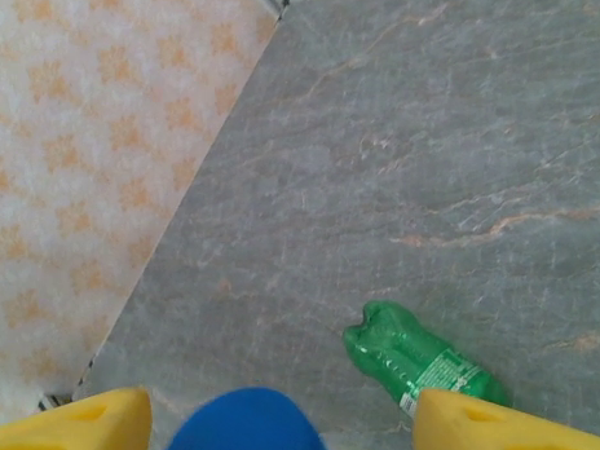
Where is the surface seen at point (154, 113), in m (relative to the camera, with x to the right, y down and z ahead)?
(-0.219, -0.168, 0.749)

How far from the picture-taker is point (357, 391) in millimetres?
443

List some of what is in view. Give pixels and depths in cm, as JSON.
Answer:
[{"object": "green bottle", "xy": [419, 362], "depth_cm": 35.9}]

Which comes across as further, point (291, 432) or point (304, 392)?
point (304, 392)

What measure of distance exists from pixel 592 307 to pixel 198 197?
501 millimetres

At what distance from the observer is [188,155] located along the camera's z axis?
80.4 centimetres

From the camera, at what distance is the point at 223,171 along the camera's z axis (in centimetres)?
69.8

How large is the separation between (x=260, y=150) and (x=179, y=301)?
22.3cm

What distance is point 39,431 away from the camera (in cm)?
7.2

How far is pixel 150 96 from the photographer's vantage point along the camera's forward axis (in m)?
0.738

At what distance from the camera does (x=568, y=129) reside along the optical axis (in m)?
0.430

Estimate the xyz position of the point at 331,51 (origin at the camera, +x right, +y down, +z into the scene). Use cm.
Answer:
(4.1, -23.0, 66.9)

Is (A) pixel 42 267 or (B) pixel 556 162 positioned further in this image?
(A) pixel 42 267

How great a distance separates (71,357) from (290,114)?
0.486 meters

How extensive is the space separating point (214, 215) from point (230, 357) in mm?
202

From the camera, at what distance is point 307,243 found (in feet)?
1.807

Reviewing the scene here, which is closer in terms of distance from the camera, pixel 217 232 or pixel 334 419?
pixel 334 419

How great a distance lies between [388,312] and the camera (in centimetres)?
38.9
